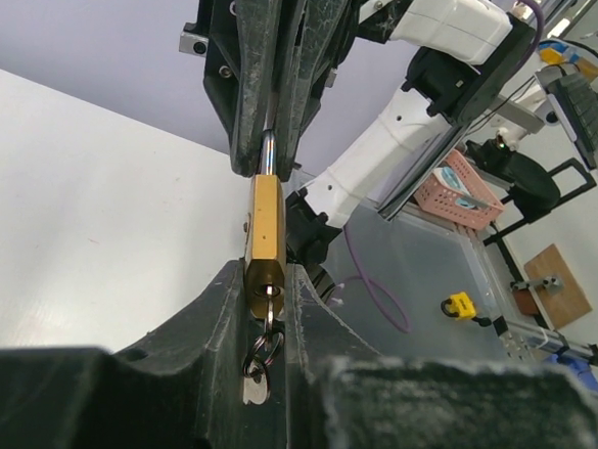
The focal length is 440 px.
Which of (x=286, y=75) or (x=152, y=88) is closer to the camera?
(x=286, y=75)

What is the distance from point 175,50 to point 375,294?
541 mm

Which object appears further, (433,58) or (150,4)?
(150,4)

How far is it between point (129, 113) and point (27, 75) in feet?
0.602

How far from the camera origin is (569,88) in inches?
27.71

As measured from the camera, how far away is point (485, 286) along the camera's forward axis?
95.0 cm

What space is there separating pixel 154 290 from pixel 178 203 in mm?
176

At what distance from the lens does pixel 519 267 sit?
9.285 ft

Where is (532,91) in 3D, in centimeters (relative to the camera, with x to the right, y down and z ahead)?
(42.4, -24.2, 81.4)

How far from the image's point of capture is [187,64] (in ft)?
2.514

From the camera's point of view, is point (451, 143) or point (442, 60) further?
point (451, 143)

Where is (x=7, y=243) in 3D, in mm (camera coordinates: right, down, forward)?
(-347, 23, 513)

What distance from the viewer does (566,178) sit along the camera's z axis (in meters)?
1.991

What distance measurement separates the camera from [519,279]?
110.36 inches

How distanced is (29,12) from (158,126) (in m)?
0.273

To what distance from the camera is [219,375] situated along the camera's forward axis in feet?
0.251

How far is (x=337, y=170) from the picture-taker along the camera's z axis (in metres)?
0.562
